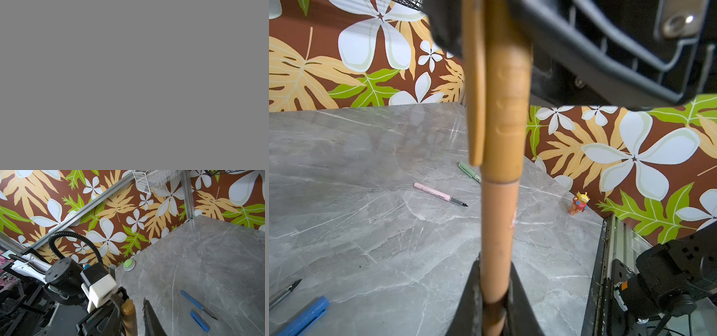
Give the lateral move that would center the gripper on the blue pen at pixel column 191, row 299. (in centimeters) A rough figure will do. -> right: 22 centimeters
How far does the arm still need to advance before the fingertips are even with the blue pen at pixel column 191, row 299 in centimeters? A rough figure will do. -> about 17 centimeters
